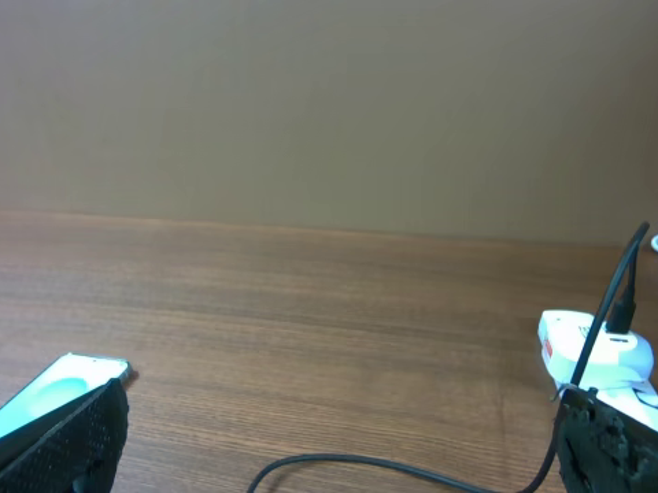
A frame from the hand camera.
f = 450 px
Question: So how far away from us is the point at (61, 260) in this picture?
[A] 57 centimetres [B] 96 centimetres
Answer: [A] 57 centimetres

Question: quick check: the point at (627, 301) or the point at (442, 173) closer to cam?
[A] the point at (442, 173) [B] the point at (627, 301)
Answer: [B] the point at (627, 301)

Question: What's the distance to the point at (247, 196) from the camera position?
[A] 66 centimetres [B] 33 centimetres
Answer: [A] 66 centimetres

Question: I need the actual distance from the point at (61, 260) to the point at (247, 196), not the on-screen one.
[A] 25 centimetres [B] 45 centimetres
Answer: [A] 25 centimetres

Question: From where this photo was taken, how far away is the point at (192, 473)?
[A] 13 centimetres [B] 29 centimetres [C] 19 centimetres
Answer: [B] 29 centimetres

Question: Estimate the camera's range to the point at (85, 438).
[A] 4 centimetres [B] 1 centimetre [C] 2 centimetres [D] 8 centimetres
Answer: [D] 8 centimetres

